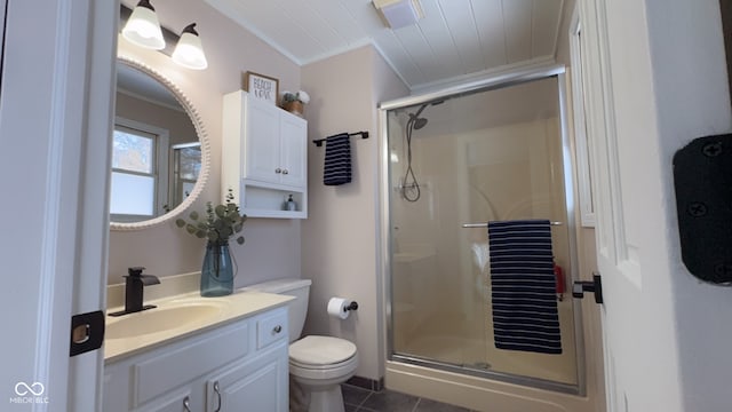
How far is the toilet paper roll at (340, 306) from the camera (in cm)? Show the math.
Edge pixels: (326, 311), (350, 311)
Real span ≈ 15.3 cm
Apparent span = 350 − 326 = 24 px
Focal length ≈ 300 px
Depth = focal length × real span ÷ apparent span = 300 × 15.3 ÷ 24 = 191.2 cm
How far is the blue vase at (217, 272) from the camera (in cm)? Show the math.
Edge pixels: (217, 241), (217, 296)
Real span ≈ 27.3 cm
Apparent span = 296 − 241 = 55 px
Depth = focal length × real span ÷ apparent span = 300 × 27.3 ÷ 55 = 148.9 cm
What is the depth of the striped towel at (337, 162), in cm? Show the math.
Edge pixels: (337, 134), (337, 185)
Real span ≈ 36.2 cm
Apparent span = 185 − 134 = 51 px
Depth = focal length × real span ÷ apparent span = 300 × 36.2 ÷ 51 = 212.9 cm
